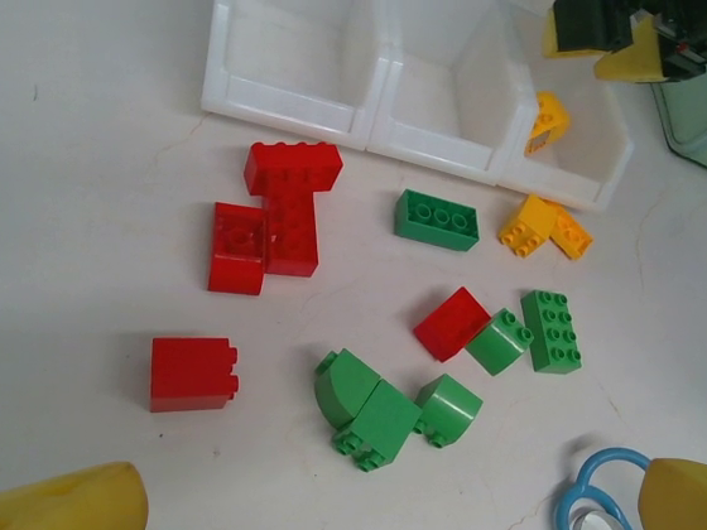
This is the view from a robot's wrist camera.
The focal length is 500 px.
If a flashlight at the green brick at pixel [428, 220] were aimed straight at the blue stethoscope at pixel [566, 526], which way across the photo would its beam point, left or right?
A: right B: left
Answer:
A
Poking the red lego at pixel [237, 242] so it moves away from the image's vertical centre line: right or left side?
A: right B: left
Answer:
A
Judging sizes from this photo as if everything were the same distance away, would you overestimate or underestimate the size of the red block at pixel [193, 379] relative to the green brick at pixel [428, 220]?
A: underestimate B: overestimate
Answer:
B
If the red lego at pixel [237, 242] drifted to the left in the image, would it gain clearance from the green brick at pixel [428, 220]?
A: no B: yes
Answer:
B
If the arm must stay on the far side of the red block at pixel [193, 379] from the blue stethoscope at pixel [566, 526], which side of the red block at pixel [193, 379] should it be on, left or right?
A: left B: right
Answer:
A
